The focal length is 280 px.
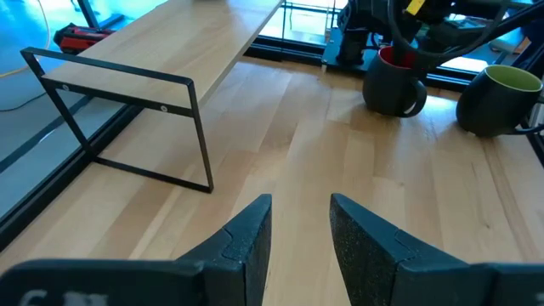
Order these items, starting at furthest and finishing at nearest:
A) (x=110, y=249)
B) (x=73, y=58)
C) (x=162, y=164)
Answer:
(x=162, y=164) > (x=110, y=249) > (x=73, y=58)

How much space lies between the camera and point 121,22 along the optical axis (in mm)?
2790

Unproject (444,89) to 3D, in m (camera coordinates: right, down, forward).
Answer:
(0.385, -0.150, 0.619)

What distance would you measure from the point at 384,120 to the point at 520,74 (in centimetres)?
22.9

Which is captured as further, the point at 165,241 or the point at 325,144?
the point at 325,144

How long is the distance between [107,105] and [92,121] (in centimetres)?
4.8

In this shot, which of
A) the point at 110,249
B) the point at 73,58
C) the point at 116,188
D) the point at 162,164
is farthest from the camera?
the point at 162,164

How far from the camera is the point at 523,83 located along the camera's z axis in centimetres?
46.0

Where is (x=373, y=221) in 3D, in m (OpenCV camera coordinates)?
(0.029, 0.019, 0.079)

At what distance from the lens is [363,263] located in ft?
0.24

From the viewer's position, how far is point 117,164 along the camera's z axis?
42.5 cm

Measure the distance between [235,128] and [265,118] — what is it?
0.202 feet

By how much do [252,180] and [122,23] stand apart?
10.228ft

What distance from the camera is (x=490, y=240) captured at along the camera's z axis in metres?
0.37

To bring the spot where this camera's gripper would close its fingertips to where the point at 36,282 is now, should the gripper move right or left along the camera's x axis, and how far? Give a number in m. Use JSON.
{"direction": "left", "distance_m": 0.041}

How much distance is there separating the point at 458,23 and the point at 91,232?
21.89 inches

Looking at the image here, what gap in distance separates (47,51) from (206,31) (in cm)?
20.5

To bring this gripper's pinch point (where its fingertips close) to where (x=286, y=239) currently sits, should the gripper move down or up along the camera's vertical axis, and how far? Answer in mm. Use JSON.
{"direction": "down", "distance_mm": 89}

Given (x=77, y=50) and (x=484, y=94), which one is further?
(x=77, y=50)

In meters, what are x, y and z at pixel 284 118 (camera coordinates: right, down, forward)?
(0.019, -0.071, 0.525)

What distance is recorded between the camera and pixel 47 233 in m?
0.34

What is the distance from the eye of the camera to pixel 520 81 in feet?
1.52

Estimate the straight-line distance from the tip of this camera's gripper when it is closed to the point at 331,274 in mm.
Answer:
256

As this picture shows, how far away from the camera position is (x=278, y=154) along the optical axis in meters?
0.46

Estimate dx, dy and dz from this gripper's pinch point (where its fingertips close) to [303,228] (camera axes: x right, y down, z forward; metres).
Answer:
(0.029, 0.078, 0.258)

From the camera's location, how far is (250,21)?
45.7cm

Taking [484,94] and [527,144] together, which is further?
[527,144]
